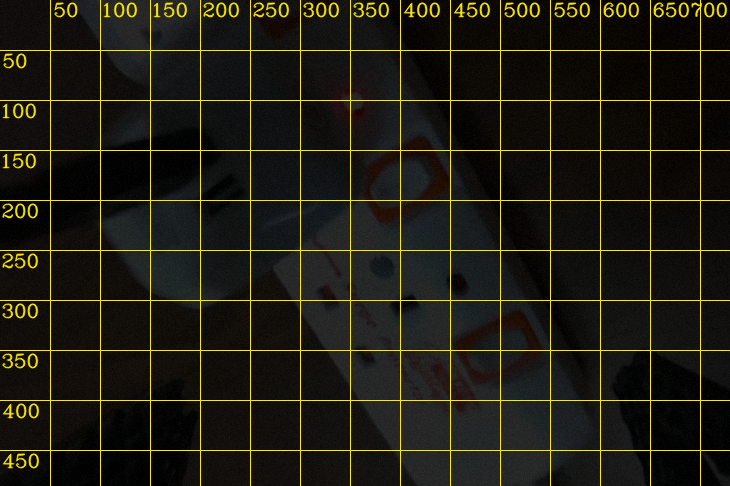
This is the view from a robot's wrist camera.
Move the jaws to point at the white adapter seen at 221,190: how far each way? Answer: Left by 34 mm, up by 43 mm.
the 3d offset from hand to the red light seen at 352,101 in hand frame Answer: Left by 9 mm, up by 57 mm, forward by 44 mm.
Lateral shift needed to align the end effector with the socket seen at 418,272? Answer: Right by 9 mm.
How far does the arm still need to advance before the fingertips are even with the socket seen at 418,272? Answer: 39 mm.
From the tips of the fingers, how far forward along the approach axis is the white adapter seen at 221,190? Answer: 16 mm.
